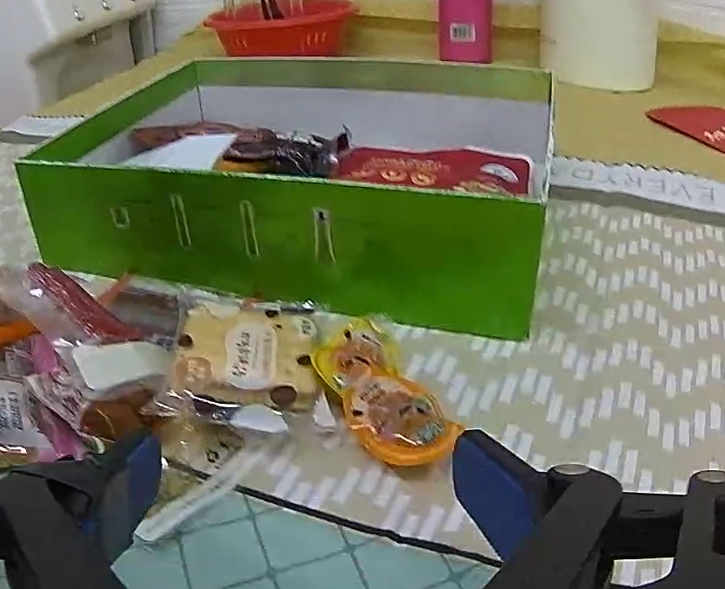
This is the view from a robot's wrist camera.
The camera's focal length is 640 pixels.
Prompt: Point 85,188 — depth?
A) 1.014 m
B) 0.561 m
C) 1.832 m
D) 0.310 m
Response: D

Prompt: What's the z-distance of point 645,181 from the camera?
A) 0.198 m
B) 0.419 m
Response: B

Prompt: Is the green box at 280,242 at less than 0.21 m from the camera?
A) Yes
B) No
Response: B

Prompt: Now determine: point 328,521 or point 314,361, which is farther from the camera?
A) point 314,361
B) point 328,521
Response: A

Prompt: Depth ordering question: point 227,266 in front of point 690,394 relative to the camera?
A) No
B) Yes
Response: A

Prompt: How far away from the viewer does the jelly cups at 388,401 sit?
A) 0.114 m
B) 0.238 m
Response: B

